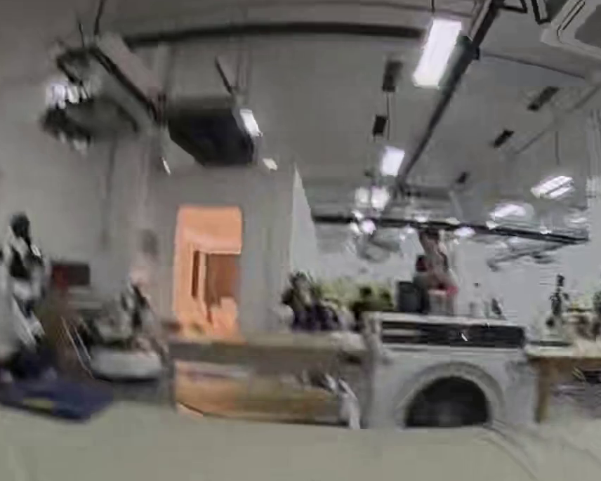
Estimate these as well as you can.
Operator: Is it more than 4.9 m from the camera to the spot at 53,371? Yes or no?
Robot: No.
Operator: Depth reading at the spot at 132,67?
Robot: ~4.07 m.
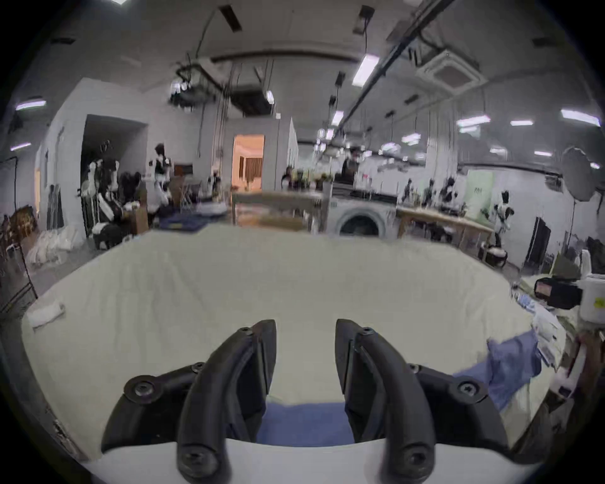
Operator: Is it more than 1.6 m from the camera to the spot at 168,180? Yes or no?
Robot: Yes.
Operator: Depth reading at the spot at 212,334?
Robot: ~0.28 m.
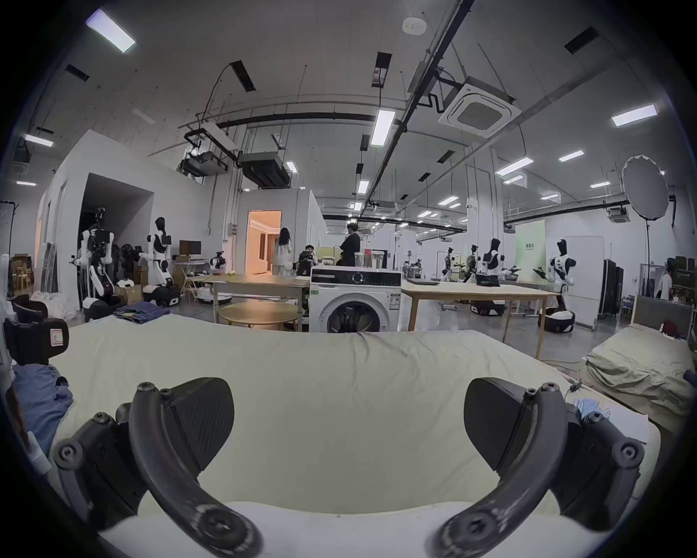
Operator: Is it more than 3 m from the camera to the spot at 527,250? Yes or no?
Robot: Yes.
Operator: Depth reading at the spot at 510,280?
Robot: ~3.44 m.
